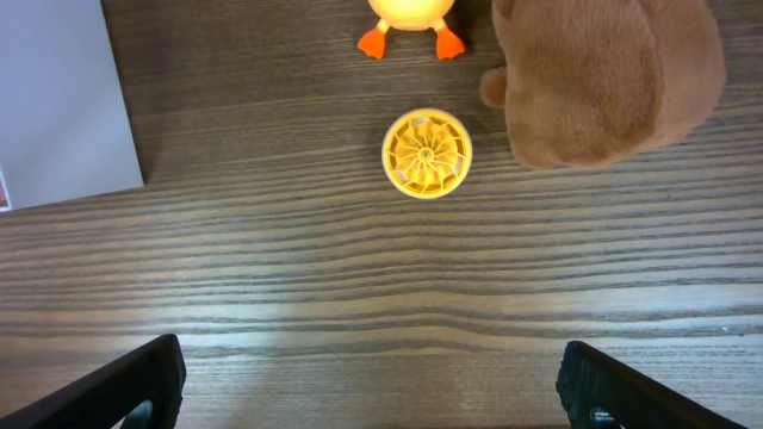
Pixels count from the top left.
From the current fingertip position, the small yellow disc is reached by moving 2.7 centimeters right, 1.7 centimeters up and 14.5 centimeters forward.
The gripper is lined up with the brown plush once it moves 9.2 centimeters right and 5.3 centimeters up.
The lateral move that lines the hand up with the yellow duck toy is 2.1 centimeters right.
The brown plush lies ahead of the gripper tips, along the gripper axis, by 9.3 centimeters.
